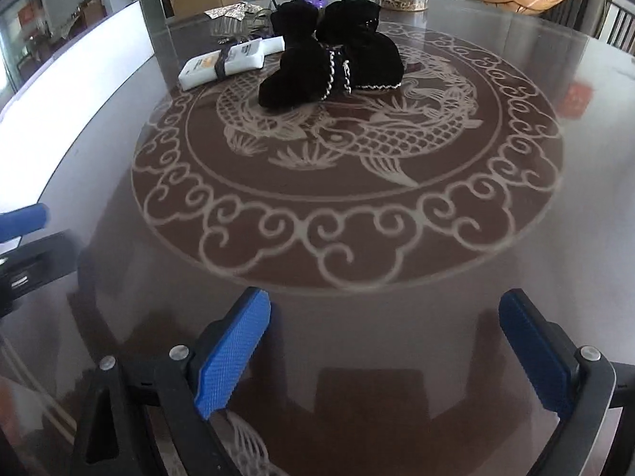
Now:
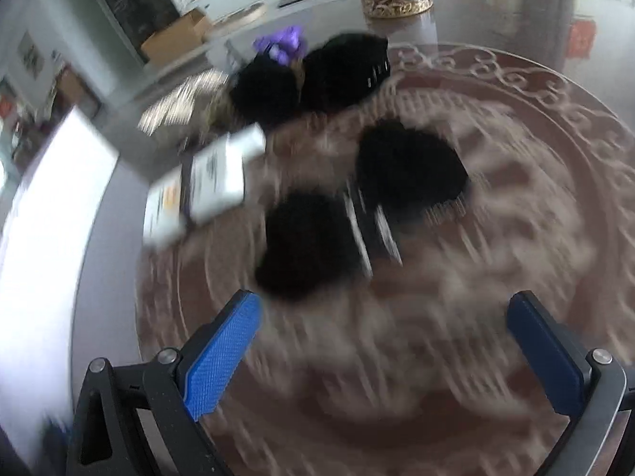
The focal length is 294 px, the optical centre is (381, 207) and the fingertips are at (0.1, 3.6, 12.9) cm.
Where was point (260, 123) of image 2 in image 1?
[284, 37]
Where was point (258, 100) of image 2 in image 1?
[289, 22]
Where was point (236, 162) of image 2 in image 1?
[262, 50]
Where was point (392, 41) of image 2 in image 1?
[388, 21]
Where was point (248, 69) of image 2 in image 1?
[287, 4]
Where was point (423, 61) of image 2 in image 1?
[403, 32]
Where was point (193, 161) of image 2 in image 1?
[231, 47]
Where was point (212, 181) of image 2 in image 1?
[244, 55]
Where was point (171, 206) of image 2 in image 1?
[208, 64]
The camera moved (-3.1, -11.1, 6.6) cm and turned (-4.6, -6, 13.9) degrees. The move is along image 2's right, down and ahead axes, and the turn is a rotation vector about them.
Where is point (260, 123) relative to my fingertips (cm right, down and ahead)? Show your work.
Same point in image 1: (284, 37)
Lens distortion: too large to triangulate
Estimated depth: about 19.3 cm
Right of the camera: about -8.8 cm
Down from the camera: about -6.1 cm
Offset = (right, down, depth) - fingertips = (-8.8, -6.1, 19.3) - (0.1, 3.6, 12.9) = (-8.9, -9.7, 6.4) cm
Between the fingers? no
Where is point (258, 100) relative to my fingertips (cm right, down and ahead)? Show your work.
Same point in image 1: (289, 22)
Lens distortion: too large to triangulate
Estimated depth: about 17.8 cm
Right of the camera: about -8.4 cm
Down from the camera: about -7.4 cm
Offset = (right, down, depth) - fingertips = (-8.4, -7.4, 17.8) - (0.1, 3.6, 12.9) = (-8.5, -11.0, 4.9) cm
Between the fingers? no
